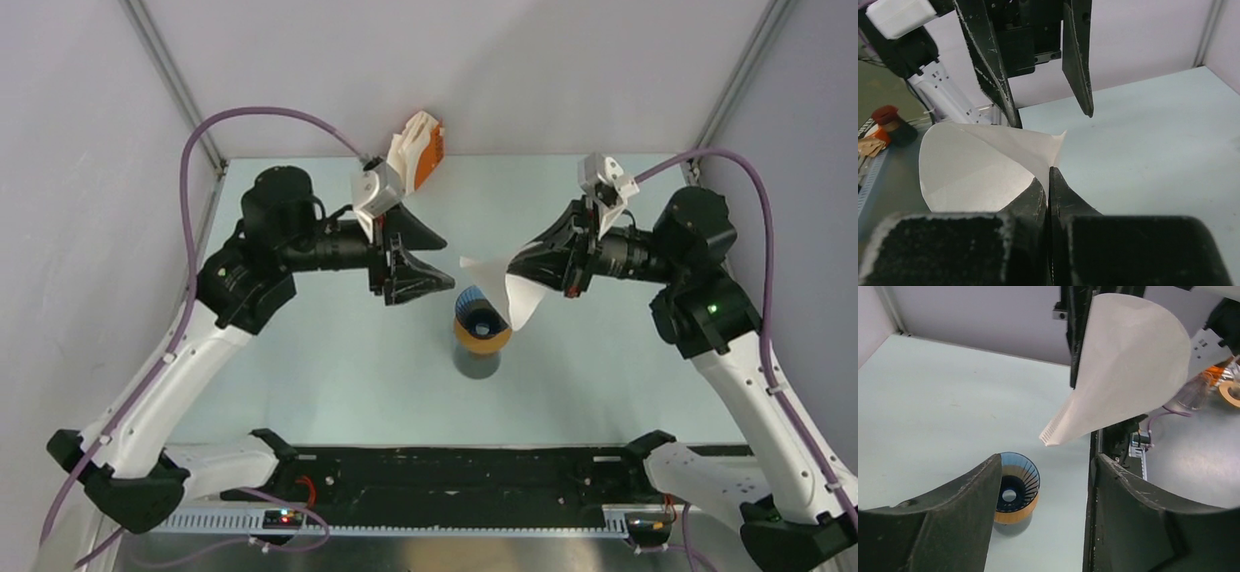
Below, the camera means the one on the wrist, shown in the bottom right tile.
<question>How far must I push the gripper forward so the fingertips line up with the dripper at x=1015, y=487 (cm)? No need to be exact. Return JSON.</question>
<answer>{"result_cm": 10}</answer>
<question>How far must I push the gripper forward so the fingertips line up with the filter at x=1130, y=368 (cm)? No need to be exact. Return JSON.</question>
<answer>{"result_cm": 4}</answer>
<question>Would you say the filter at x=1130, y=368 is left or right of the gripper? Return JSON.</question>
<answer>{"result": "right"}</answer>
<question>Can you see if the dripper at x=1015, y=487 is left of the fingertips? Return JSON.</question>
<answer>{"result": true}</answer>
